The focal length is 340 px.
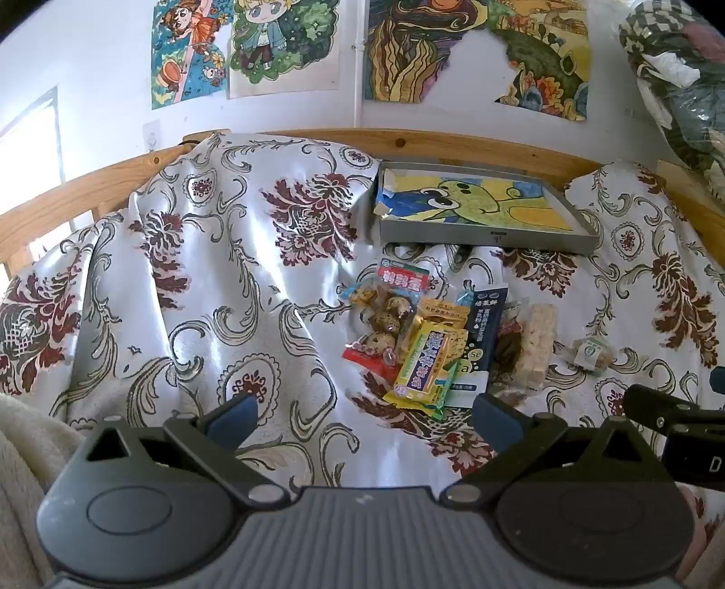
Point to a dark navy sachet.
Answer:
[483, 335]

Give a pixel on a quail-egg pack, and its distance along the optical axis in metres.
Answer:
[385,313], 0.363 metres

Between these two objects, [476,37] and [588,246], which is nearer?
[588,246]

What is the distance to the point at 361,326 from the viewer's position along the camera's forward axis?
37.2 cm

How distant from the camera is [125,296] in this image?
0.254 meters

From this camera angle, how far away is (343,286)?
16.84 inches

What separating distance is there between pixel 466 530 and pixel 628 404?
0.149 metres

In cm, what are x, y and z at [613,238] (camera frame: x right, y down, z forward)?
(41.9, -12.7, 44.2)

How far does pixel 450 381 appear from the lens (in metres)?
0.303

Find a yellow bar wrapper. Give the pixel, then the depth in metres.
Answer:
[426,363], 0.320 metres

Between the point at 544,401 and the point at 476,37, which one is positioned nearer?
the point at 544,401

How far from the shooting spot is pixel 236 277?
14.15 inches

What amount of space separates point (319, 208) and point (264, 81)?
0.430 metres

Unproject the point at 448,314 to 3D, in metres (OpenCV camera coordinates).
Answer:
(0.098, 0.000, 0.389)

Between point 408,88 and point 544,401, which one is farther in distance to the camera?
point 408,88

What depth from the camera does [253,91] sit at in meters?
0.614

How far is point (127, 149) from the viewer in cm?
69.1

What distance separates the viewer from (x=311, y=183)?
487 mm

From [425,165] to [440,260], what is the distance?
0.282 metres

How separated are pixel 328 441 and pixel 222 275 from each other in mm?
247
